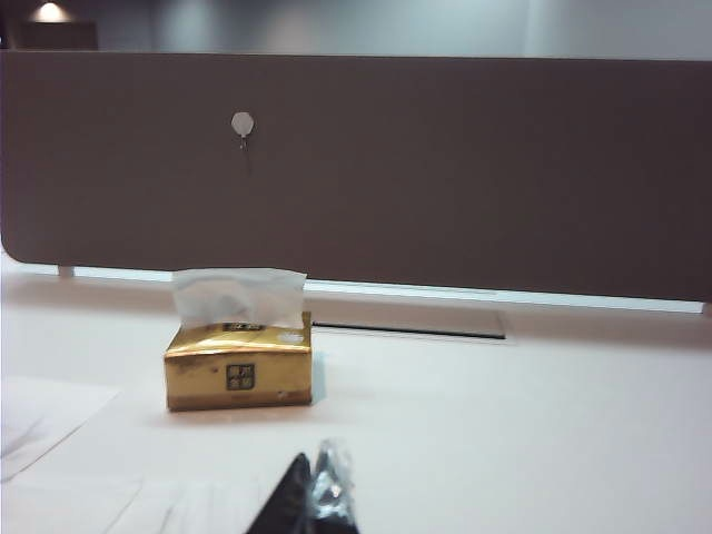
<question>what is distance between the spot at pixel (x=124, y=175) and the tissue box located at (x=238, y=367)
Reply in plain English.</question>
<answer>The Euclidean distance from the spot at pixel (x=124, y=175) to the tissue box located at (x=238, y=367) measures 17.4 inches.</answer>
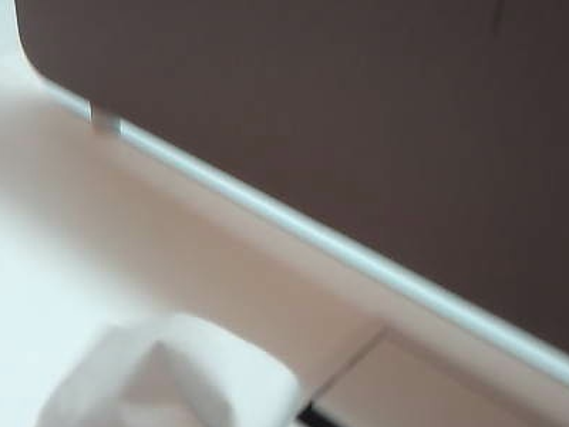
<question>what is distance between the spot at pixel (x=404, y=53) and the grey-brown divider panel located at (x=426, y=94)
Reply in plain English.</question>
<answer>The Euclidean distance from the spot at pixel (x=404, y=53) to the grey-brown divider panel located at (x=426, y=94) measures 1.0 inches.</answer>
